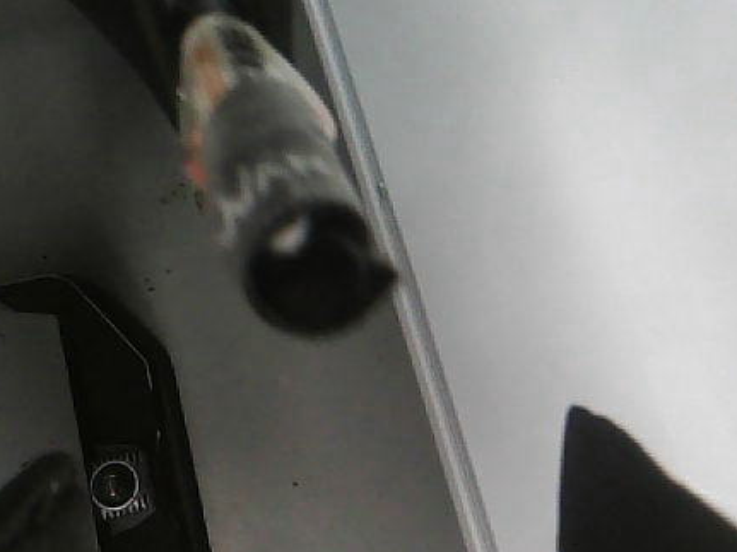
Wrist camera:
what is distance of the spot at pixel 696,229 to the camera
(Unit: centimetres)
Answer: 31 centimetres
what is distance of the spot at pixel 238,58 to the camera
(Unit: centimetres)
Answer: 14 centimetres
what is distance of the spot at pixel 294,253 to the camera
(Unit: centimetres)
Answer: 10 centimetres
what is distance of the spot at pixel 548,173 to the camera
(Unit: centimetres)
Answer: 35 centimetres
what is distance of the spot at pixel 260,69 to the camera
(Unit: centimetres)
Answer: 14 centimetres
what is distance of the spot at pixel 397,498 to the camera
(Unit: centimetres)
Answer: 104 centimetres
